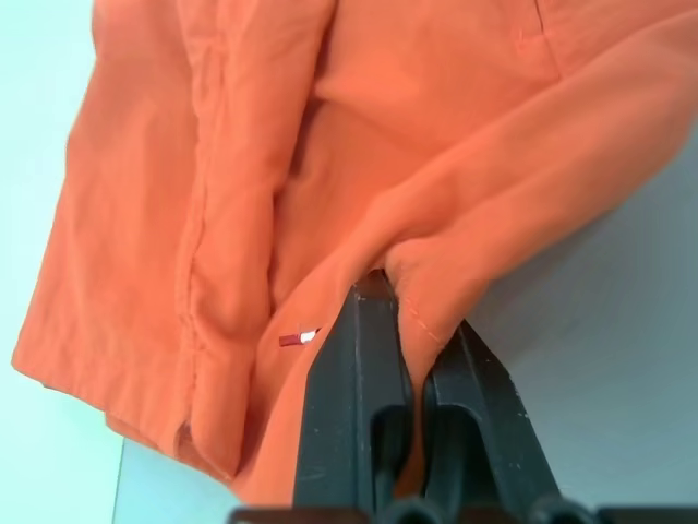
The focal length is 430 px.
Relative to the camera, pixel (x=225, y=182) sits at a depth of 13.9 centimeters.
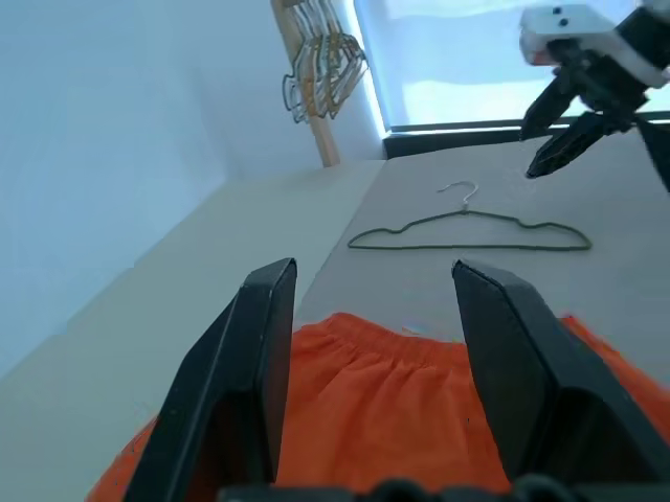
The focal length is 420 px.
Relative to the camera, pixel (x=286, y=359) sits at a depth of 8.6 centimeters.
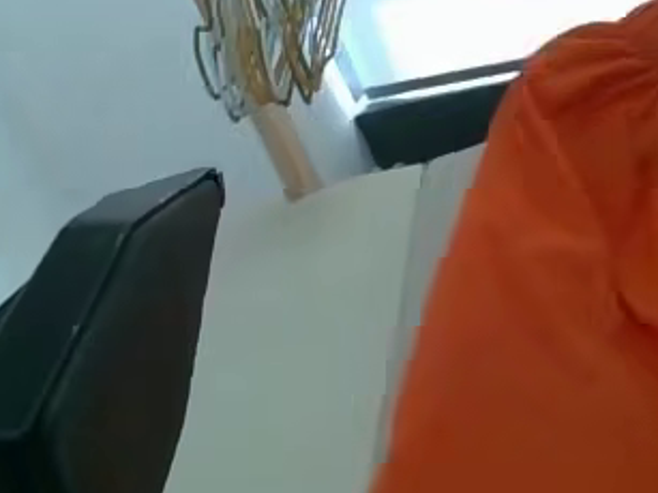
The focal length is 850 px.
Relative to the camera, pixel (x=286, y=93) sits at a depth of 63.8 centimeters.
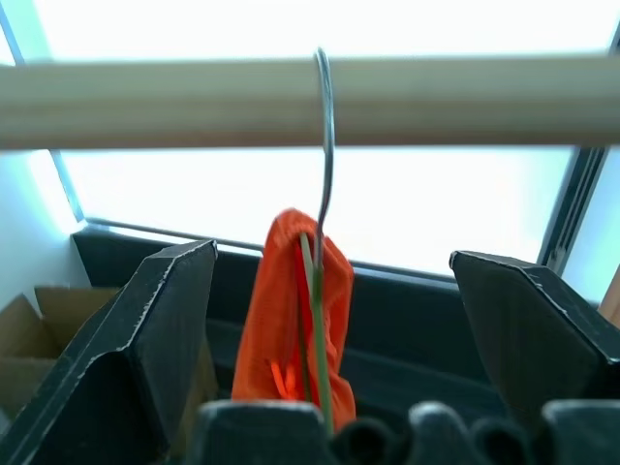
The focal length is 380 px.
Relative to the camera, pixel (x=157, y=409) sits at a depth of 6.4 centimeters.
